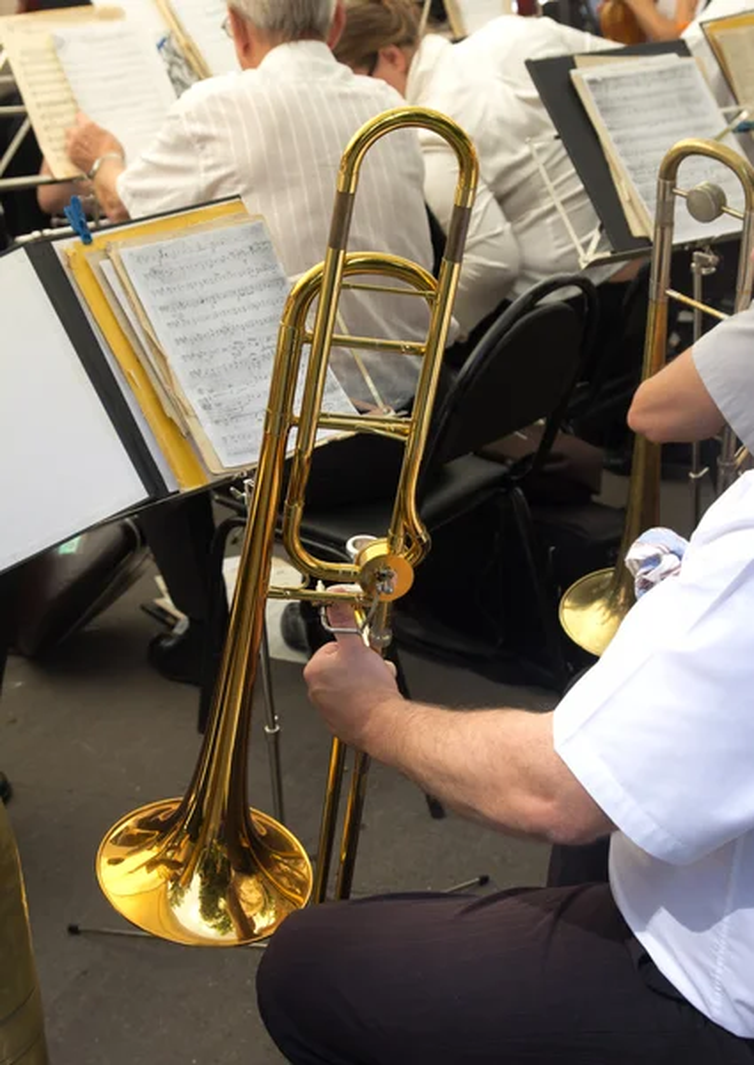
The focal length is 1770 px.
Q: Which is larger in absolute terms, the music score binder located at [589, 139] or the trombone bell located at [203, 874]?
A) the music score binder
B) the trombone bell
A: A
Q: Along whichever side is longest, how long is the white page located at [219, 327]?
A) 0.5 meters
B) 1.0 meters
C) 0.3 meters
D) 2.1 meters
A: C
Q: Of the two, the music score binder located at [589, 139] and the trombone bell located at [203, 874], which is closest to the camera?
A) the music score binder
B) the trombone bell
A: B
